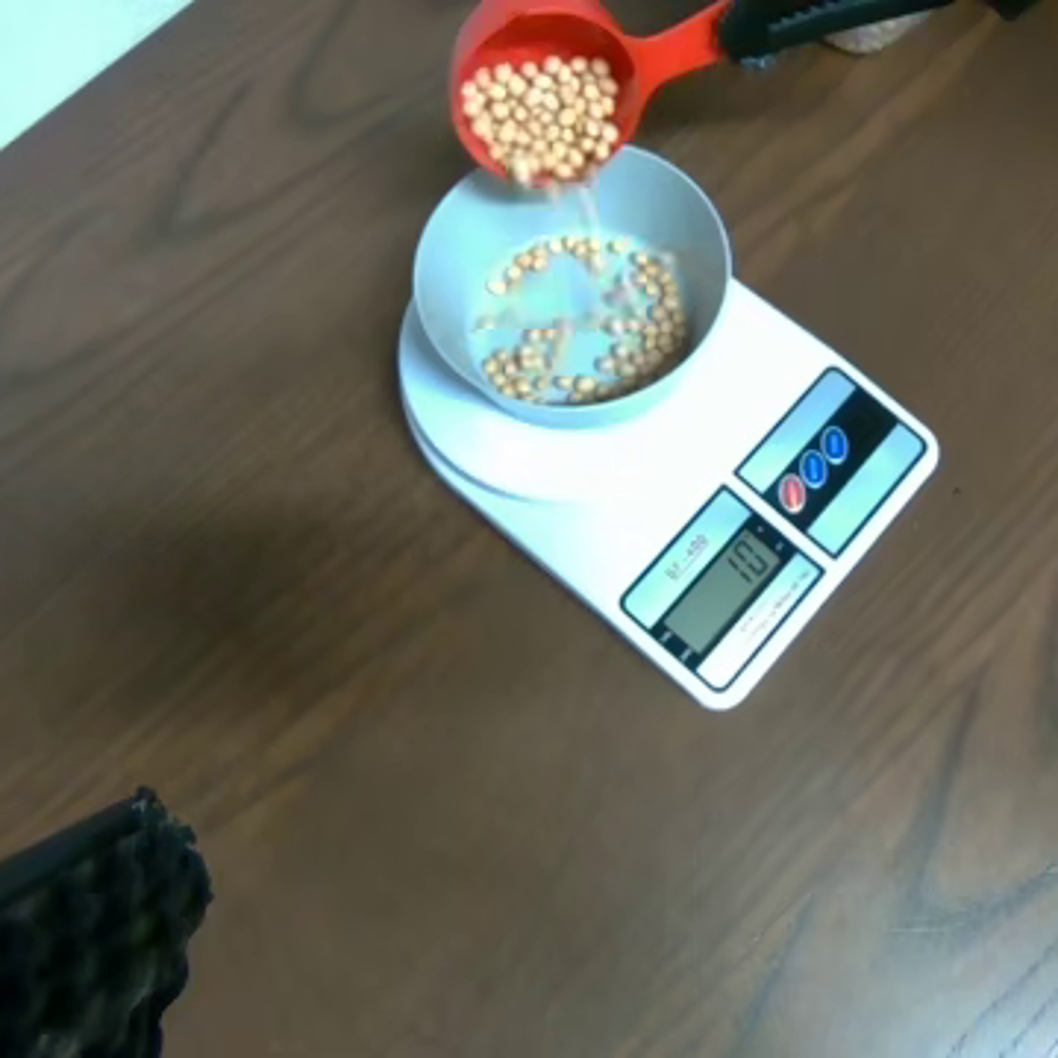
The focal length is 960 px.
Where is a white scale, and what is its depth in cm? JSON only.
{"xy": [700, 512], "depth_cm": 39.4}
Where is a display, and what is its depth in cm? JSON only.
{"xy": [742, 571], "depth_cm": 38.9}
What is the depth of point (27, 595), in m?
0.410
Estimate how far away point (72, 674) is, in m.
0.398
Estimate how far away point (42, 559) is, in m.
0.415
